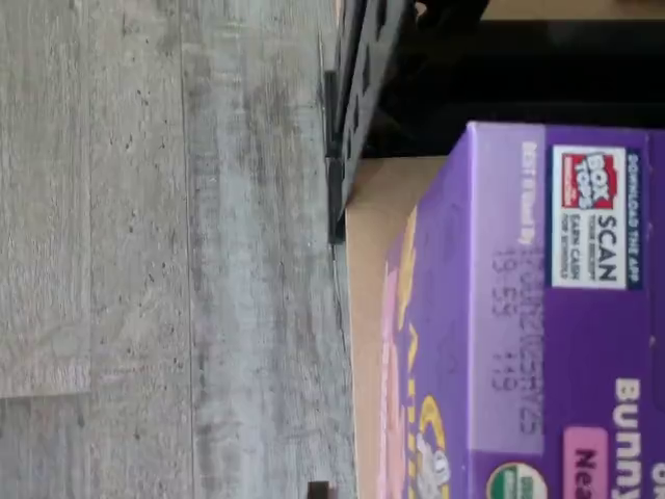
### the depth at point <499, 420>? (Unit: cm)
10.5 centimeters.

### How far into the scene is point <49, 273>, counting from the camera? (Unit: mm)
369 millimeters.

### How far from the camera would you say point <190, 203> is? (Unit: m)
0.381 meters.

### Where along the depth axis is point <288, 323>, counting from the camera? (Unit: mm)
375 millimeters.

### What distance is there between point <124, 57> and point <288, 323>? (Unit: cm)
19.3 centimeters.

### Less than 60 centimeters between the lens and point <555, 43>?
Yes.

